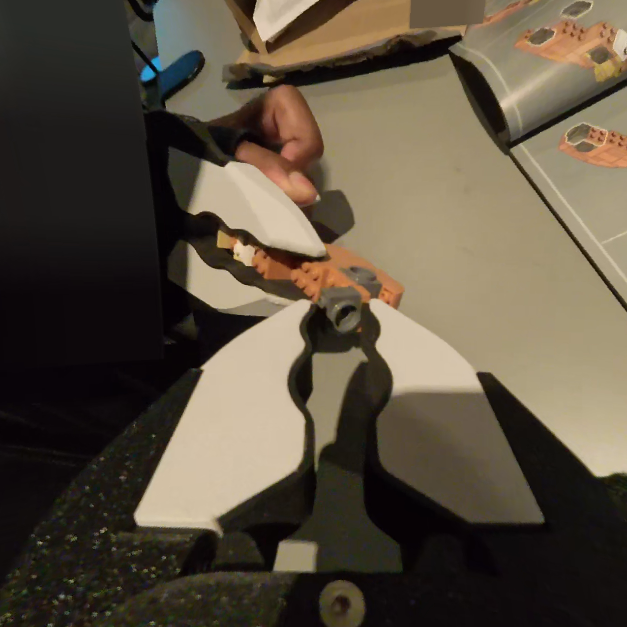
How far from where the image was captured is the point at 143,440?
7.7cm

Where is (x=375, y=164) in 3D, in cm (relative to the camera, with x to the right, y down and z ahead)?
(4.9, -11.4, 30.6)

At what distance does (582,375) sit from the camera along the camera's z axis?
0.182 m

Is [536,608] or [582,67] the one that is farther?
[582,67]

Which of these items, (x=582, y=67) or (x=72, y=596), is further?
(x=582, y=67)

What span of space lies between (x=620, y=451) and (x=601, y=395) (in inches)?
1.00

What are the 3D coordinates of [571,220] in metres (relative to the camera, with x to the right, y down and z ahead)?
(0.144, -0.051, 0.212)

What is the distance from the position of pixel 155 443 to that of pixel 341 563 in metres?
0.167

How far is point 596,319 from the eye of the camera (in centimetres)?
18.9

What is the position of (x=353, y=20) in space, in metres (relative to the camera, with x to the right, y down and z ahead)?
(0.041, -0.281, 0.394)

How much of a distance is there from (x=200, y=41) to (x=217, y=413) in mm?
601

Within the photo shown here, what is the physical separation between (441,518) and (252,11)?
21.32 inches

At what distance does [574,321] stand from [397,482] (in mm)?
176

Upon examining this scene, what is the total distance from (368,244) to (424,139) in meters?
0.092

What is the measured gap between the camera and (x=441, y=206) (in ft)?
0.859

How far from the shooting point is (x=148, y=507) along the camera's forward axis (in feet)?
0.213

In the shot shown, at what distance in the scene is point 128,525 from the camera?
2.47 inches

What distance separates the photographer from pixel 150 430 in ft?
0.262

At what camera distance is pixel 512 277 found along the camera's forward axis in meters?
0.219

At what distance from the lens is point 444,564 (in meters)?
0.054
